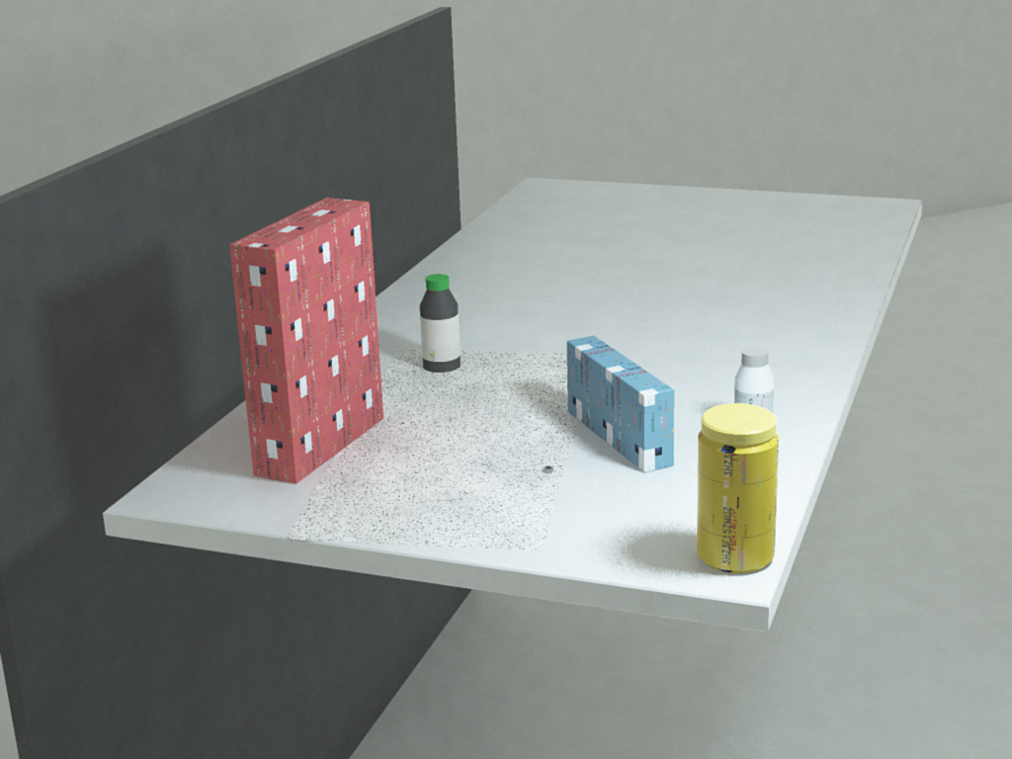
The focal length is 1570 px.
### Which of these is closer to the viewer: the jar at column 737, row 487 or the spot at pixel column 491, row 731?
In the comparison between the jar at column 737, row 487 and the spot at pixel column 491, row 731, the closer to the camera is the jar at column 737, row 487.

### Camera distance of the bottle at column 440, row 326? [meters]
In this image, the depth of the bottle at column 440, row 326 is roughly 2.00 m.

### Compute the depth of the box at column 307, row 336 in camera coordinates. [meters]
From the lens, the box at column 307, row 336 is about 1.71 m away.

### Along the viewing direction, how far away is the spot at pixel column 39, row 126? [meters]
The distance between the camera and the spot at pixel column 39, row 126 comes out to 4.26 m.

### depth from camera for the spot at pixel column 833, row 347
[meters]
The spot at pixel column 833, row 347 lies at roughly 2.06 m from the camera.

